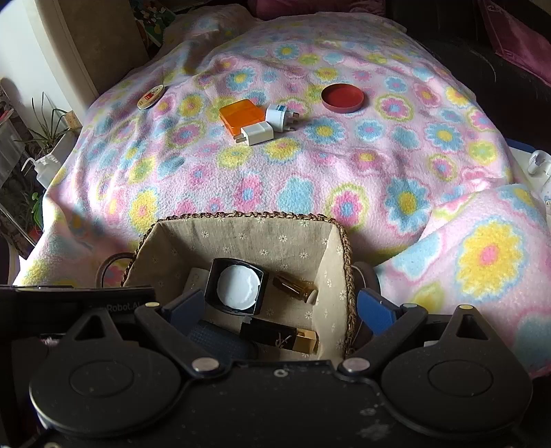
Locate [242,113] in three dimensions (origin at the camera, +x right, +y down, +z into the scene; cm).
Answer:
(-6.4, -18.3, 37.9)

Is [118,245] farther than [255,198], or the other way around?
[118,245]

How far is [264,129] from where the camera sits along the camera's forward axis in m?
0.348

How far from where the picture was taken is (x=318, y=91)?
429mm

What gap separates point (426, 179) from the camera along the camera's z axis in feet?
0.922

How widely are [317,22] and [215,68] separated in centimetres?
48.4

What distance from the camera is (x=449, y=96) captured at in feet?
1.195

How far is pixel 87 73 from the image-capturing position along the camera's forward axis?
1.488ft

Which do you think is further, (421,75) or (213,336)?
(421,75)

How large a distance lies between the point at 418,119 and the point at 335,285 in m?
0.313

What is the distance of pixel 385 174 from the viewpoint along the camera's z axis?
28.3cm

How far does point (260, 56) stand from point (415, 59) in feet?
1.202

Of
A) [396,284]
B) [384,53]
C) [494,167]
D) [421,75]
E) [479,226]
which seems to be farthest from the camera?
[384,53]

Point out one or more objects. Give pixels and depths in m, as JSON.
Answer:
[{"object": "orange box", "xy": [240, 115], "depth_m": 0.376}, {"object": "red lid", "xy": [342, 97], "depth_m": 0.405}, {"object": "white disc", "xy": [238, 286], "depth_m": 0.300}, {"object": "lined wicker basket", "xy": [248, 234], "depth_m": 0.285}, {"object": "round tin", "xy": [150, 97], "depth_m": 0.452}, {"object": "amber vial", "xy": [294, 287], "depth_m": 0.297}]

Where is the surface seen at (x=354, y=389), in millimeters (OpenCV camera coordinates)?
(16, 36, 48)

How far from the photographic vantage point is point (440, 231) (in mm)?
175

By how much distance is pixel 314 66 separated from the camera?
46.6cm

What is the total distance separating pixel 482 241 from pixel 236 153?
0.994 feet
